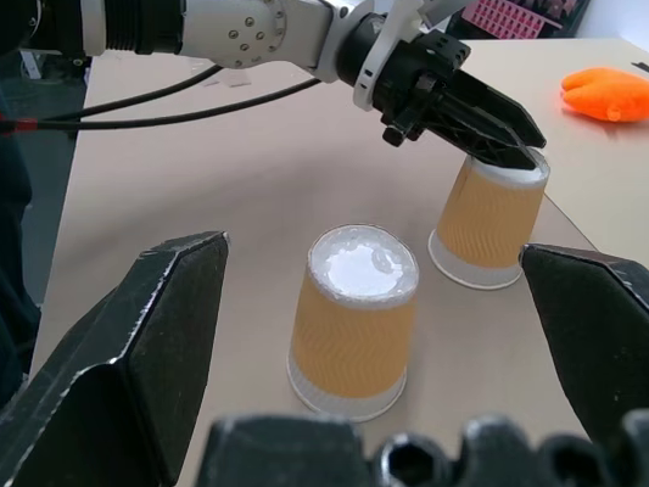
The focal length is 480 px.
What's the depth to point (x=308, y=357)?
24.6 cm.
If I'm looking through this camera, how far away is point (x=362, y=94)?
30.1 cm.
Let me check the distance from point (x=257, y=161) to point (x=604, y=124).
39.9 cm.
How far is point (x=566, y=348) from where the picture was taken?
8.5 cm.
what is distance of point (x=238, y=51) to the camera
29.1 cm.
Is point (x=615, y=162) nearer than 20 cm to the camera or not?
No.
